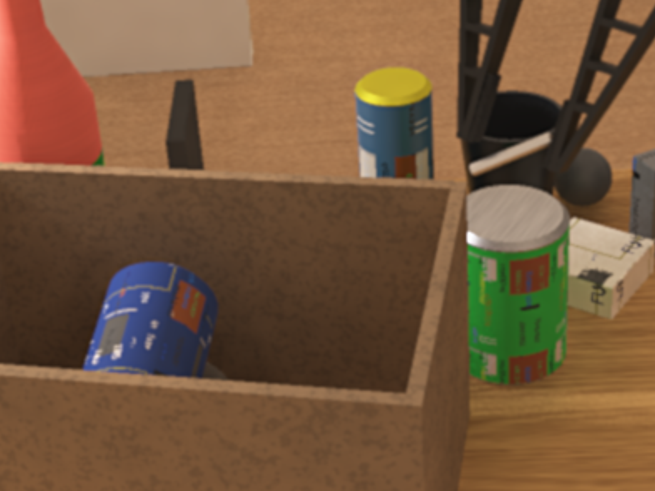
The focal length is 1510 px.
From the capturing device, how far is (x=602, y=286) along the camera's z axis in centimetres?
101.1

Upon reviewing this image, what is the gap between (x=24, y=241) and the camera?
0.926 meters

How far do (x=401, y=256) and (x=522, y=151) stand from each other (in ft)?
1.051

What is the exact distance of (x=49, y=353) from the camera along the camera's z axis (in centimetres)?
97.3

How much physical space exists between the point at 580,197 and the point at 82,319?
0.390 metres

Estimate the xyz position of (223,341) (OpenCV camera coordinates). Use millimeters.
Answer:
(-65, 60, 941)

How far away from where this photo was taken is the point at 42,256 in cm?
93.0

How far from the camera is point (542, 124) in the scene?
1.098 m

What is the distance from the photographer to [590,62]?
1.783ft

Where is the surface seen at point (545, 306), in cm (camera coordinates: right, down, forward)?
(13.4, 3.8, 93.6)

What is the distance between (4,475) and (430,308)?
9.19 inches

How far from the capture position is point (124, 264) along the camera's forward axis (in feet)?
3.025

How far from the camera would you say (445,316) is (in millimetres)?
775

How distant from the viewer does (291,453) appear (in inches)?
28.43

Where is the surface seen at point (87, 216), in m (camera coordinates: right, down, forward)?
(-0.145, -0.018, 0.907)
